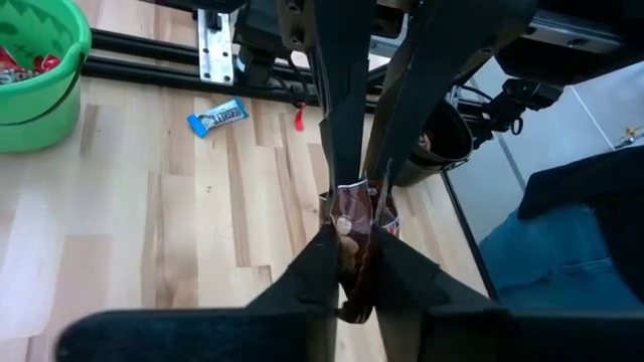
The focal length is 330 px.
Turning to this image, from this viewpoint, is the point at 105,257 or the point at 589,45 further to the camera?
the point at 105,257

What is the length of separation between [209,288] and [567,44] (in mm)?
379

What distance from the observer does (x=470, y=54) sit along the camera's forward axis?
97 mm

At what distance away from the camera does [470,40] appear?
94 millimetres

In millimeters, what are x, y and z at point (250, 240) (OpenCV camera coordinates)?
(-97, 73, 421)

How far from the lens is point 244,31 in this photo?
0.428 m

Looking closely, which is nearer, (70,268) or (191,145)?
(70,268)

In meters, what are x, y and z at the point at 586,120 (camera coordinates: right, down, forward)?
(2.655, -0.650, 3.275)

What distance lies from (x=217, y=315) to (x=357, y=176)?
0.075 meters

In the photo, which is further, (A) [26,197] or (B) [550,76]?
(A) [26,197]

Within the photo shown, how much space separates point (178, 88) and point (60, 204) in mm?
225

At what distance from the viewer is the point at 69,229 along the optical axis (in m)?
0.346

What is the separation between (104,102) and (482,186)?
2.130 meters

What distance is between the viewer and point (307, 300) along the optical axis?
61mm

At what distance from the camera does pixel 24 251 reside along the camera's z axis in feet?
1.055

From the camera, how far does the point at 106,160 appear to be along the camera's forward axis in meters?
0.396

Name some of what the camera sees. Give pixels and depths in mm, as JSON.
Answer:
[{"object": "brown bar", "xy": [354, 270], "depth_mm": 93}]

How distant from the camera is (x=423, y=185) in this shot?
1.977ft
